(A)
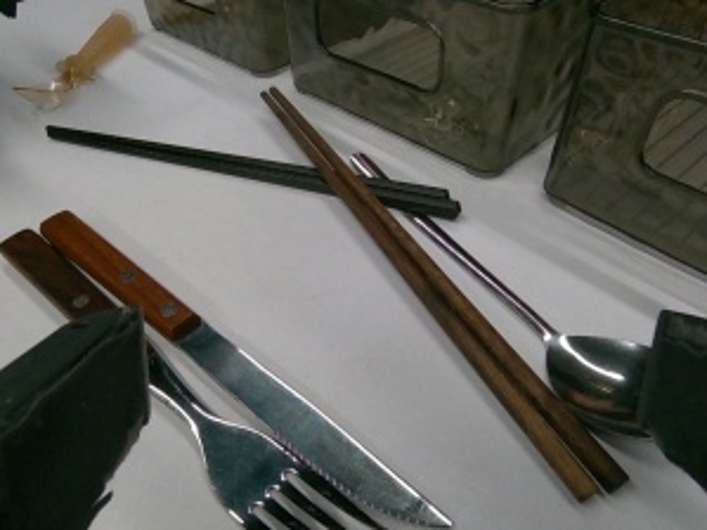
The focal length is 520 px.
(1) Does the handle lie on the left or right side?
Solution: Left
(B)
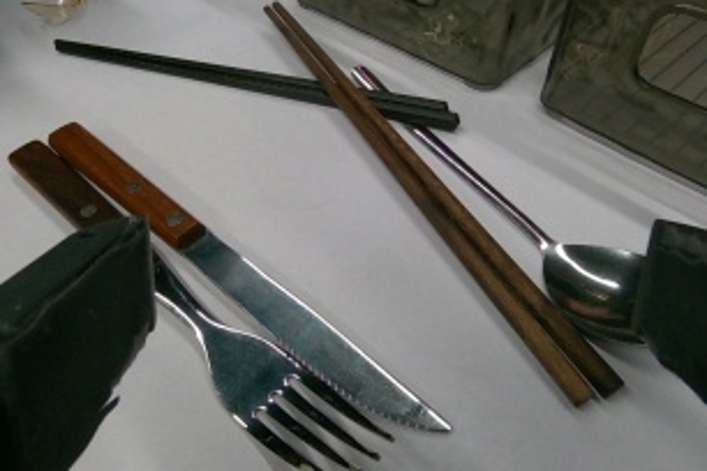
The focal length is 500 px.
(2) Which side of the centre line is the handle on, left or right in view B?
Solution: Left
